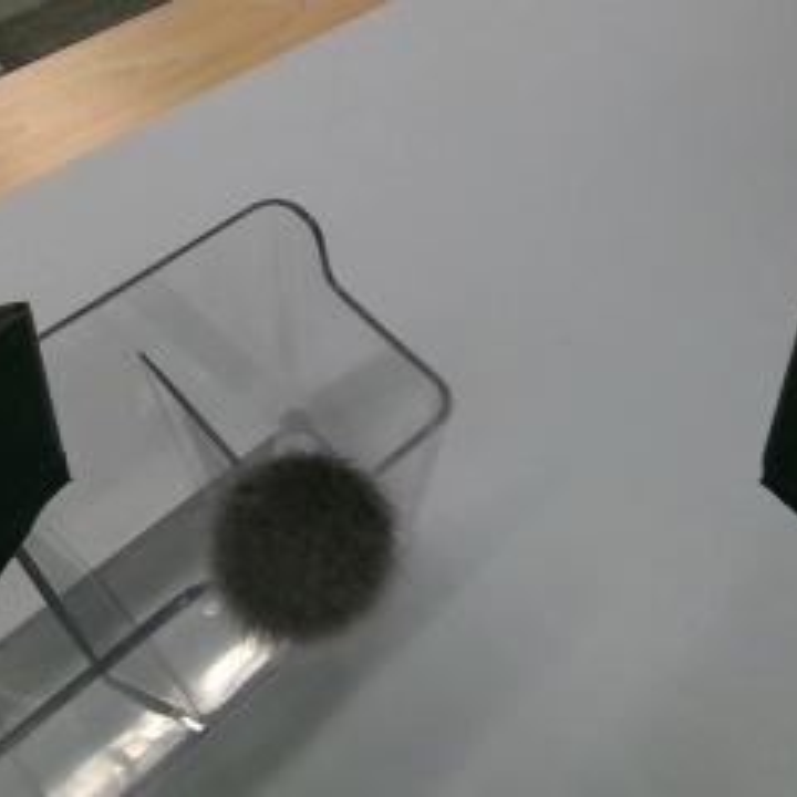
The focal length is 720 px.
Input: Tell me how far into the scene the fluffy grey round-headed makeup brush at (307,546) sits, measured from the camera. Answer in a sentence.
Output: Measured from the camera, the fluffy grey round-headed makeup brush at (307,546) is 0.092 meters away.
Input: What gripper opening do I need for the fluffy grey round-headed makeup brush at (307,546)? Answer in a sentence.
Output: The real-world width of the fluffy grey round-headed makeup brush at (307,546) is close to 0.025 meters.
